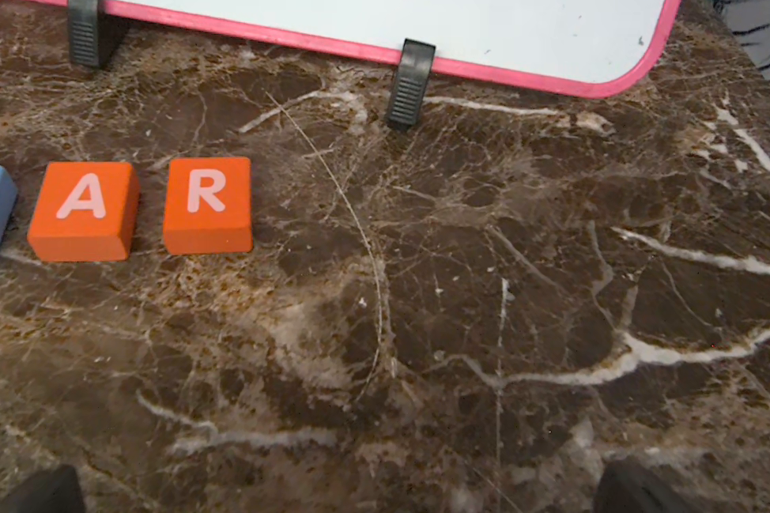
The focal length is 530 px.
Input: Question for the scene: gripper goes 210 mm ahead in its facing direction — is the cube at column 207, row 213 still beyond it?
Output: No
Input: what correction lines the end effector up with the cube at column 207, row 213? horizontal and vertical
Output: 43 mm to the left, then 1 mm up
